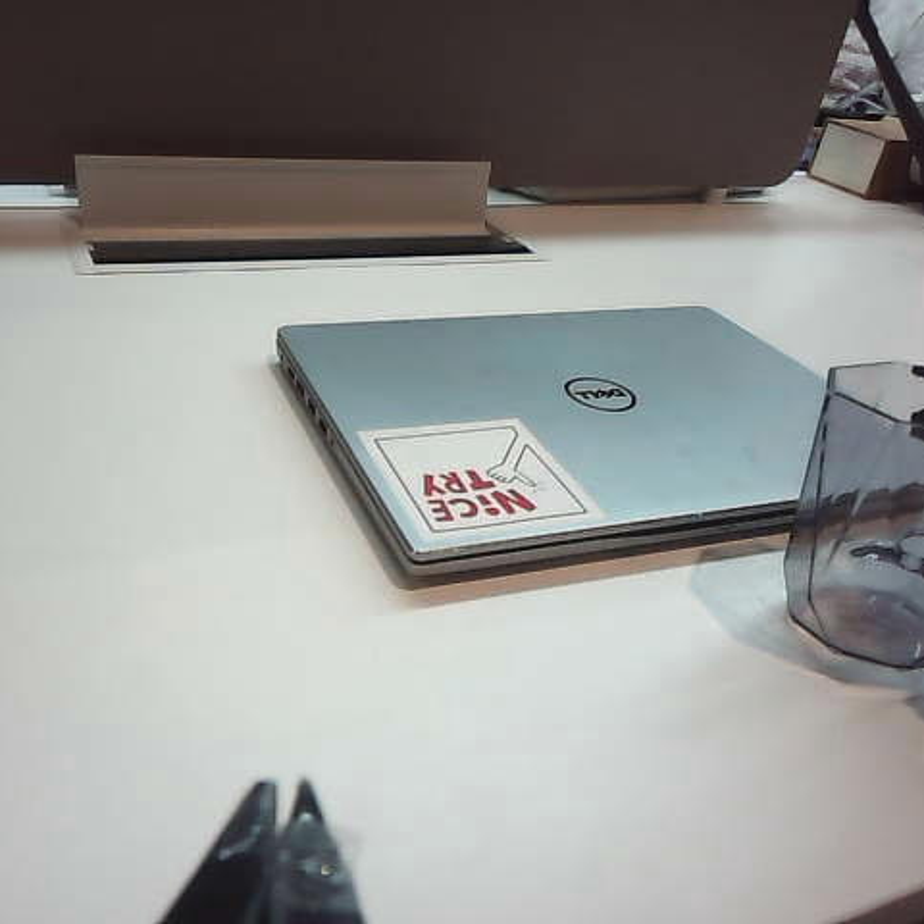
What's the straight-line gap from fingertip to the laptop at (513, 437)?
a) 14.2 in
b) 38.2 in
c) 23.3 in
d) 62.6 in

a) 14.2 in

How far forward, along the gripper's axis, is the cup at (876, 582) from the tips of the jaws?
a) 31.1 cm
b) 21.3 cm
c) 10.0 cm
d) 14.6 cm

b) 21.3 cm

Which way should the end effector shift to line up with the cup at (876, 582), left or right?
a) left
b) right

b) right

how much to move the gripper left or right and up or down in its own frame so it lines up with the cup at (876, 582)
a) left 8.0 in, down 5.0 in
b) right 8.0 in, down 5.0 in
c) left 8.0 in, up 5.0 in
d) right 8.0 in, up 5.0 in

b) right 8.0 in, down 5.0 in

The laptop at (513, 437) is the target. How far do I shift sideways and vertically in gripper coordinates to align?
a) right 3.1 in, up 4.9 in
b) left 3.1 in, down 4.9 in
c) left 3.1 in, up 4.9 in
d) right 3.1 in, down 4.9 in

d) right 3.1 in, down 4.9 in

